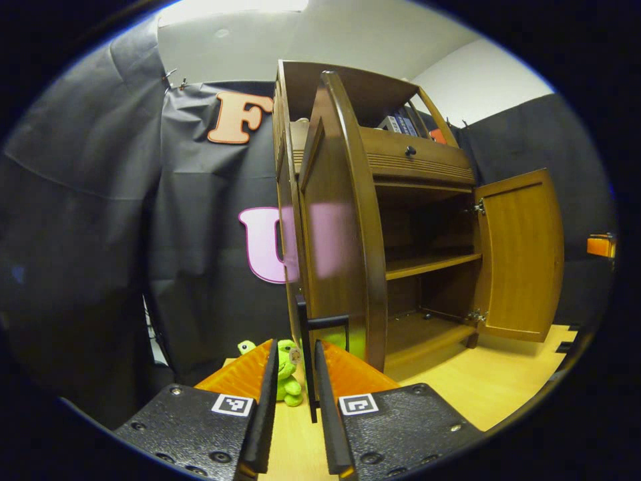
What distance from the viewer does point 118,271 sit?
291 millimetres

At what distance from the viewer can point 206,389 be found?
61 mm

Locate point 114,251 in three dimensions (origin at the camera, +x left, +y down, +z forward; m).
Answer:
(0.418, 0.024, 0.283)

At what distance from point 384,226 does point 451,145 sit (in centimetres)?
43.1

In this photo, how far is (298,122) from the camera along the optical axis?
14.81 inches

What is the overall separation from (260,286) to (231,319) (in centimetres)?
17.1

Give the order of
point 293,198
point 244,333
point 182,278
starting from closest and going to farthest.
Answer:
point 293,198, point 182,278, point 244,333

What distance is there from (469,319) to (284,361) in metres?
0.599

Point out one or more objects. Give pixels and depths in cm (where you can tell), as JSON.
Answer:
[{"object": "green frog toy", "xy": [288, 375], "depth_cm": 40.3}, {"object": "light wood floor", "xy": [492, 381]}]

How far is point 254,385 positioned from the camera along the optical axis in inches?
2.85

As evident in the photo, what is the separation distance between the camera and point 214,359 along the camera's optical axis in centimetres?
55.5

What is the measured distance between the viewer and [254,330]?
0.675 meters

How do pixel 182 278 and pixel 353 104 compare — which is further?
pixel 353 104

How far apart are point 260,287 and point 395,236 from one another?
0.553 metres

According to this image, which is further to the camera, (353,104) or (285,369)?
(353,104)

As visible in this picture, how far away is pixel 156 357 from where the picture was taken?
39.9 cm

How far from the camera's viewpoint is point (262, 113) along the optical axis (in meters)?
0.718

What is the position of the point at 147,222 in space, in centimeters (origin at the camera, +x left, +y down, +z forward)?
(43.2, -5.6, 40.5)
